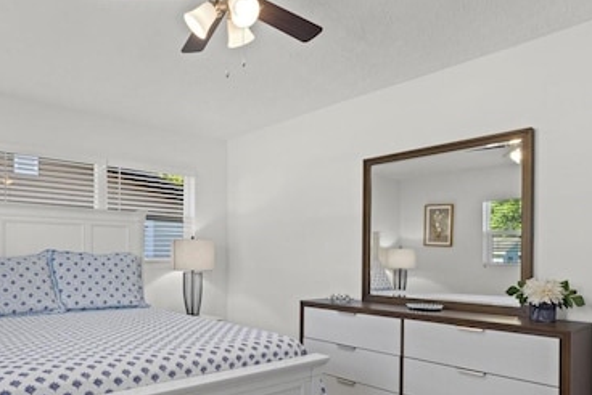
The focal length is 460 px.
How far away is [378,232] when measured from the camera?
11.9 feet

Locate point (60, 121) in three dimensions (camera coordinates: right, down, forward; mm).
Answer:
(-1992, -645, 3690)

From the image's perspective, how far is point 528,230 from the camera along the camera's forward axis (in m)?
2.88

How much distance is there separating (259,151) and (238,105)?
82 centimetres

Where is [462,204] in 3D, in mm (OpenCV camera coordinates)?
(1056, 67, 3215)

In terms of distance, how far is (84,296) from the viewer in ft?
10.2

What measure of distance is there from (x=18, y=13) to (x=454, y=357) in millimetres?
3004

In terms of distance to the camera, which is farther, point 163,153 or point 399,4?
point 163,153

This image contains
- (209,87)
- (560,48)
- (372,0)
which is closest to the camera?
(372,0)

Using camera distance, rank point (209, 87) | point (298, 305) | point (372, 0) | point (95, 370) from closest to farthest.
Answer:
point (95, 370) < point (372, 0) < point (209, 87) < point (298, 305)

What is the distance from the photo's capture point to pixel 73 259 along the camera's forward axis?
323 cm

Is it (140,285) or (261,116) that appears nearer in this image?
(140,285)

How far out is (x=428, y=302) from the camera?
323 cm

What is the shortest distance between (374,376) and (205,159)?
2.81m

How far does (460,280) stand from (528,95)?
116 cm

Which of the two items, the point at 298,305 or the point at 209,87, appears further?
the point at 298,305

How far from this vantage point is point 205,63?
3.08 meters

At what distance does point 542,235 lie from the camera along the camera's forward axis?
284 centimetres

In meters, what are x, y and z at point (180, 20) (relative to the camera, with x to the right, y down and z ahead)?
(-0.63, -0.94, 2.51)

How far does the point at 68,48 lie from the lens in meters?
2.72

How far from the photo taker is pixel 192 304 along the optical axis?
412 cm

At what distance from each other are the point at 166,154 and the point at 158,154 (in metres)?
0.10

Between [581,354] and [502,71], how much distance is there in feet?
5.50
